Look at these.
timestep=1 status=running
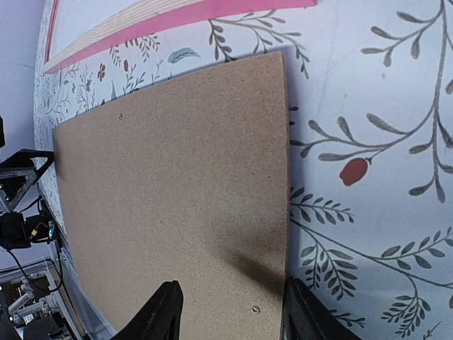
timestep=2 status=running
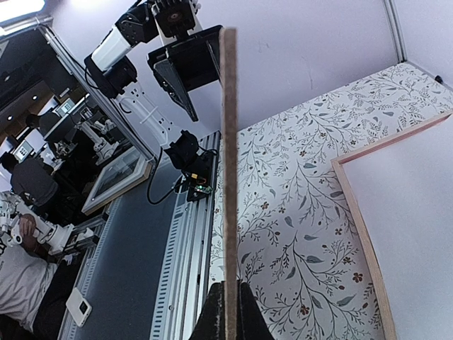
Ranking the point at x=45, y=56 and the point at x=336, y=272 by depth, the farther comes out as the point at x=45, y=56.
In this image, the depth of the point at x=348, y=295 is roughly 30 centimeters.
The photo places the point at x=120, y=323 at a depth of 46 centimeters.
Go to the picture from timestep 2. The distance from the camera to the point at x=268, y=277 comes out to 39 centimeters.
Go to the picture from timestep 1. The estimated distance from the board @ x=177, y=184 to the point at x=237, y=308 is 7 centimeters.
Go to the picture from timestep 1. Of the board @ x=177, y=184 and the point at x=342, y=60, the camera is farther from the board @ x=177, y=184.
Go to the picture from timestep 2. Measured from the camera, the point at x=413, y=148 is 39 centimeters away.
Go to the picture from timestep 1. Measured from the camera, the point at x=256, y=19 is 9 centimeters away.
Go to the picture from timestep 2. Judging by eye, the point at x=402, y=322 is 22 centimeters from the camera.
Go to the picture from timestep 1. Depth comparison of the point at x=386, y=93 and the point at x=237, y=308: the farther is the point at x=237, y=308.
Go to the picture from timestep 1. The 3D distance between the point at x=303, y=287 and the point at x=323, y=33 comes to 9 centimeters.
